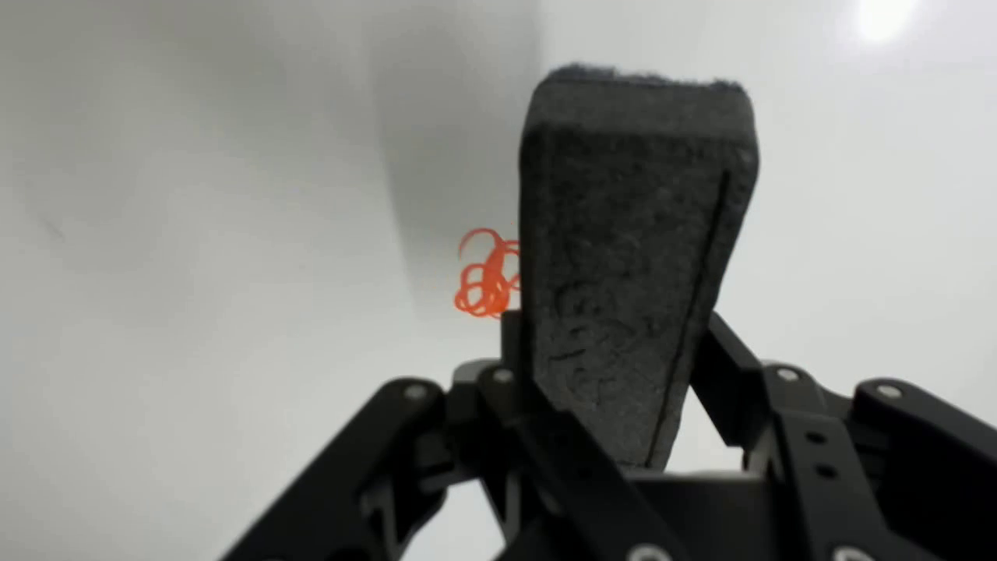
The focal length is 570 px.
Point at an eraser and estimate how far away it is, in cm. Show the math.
Position in the image: (622, 257)
Opposite edges: (520, 257), (721, 281)
Size in pixels = √((721 − 520)² + (281 − 257)²) = 202 px
True size ≈ 4.8 cm
Distance from the camera = focal length × true size / size in pixels = 570 × 4.8 / 202 = 13.5 cm
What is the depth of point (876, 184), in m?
0.263
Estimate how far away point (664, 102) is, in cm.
12.8
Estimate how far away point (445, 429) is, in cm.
11.5
